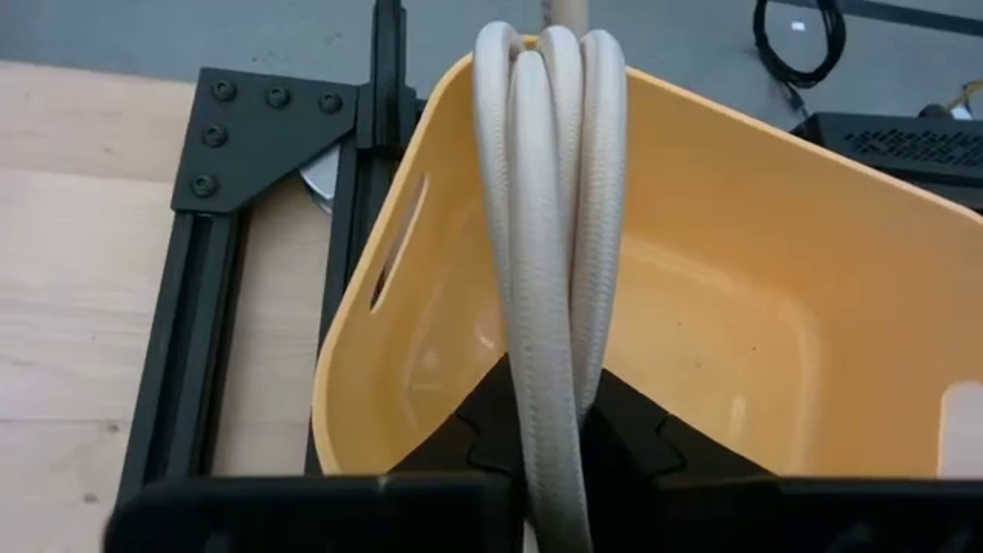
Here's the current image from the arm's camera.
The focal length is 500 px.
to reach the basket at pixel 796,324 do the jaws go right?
Yes
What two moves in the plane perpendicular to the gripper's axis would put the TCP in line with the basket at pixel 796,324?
Right 12.6 cm, down 4.0 cm
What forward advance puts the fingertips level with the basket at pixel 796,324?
Approx. 10.8 cm
